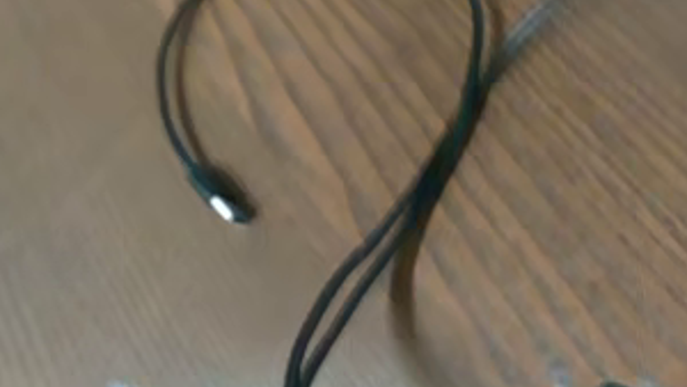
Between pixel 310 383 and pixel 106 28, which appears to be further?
pixel 106 28

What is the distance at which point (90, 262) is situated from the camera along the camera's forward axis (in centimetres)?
33.1

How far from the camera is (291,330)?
0.290m

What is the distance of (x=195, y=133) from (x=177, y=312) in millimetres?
82

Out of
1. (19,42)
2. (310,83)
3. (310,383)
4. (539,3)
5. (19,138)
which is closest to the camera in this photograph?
(310,383)

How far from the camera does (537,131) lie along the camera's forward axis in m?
0.287

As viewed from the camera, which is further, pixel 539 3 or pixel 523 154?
pixel 539 3

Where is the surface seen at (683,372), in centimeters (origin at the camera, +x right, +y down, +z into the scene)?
(11.1, 5.8, 24.2)

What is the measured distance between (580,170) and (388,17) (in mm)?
110

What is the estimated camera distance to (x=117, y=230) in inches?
13.10

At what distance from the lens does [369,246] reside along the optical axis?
292 millimetres

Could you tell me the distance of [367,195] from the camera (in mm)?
300

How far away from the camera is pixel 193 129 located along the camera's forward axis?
0.339 m

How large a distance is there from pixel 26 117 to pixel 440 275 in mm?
230

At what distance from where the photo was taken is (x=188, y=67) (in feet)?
1.157

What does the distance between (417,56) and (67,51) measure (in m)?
0.187

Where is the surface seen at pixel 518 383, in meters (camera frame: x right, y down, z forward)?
(0.061, 0.066, 0.257)

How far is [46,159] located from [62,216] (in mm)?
34

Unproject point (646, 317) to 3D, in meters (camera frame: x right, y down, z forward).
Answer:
(0.103, 0.042, 0.251)

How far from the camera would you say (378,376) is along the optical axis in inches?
10.73

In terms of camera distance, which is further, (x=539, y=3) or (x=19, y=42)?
(x=19, y=42)

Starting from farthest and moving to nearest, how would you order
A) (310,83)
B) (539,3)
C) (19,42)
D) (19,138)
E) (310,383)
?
(19,42)
(19,138)
(310,83)
(539,3)
(310,383)

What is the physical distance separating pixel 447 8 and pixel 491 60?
34 millimetres
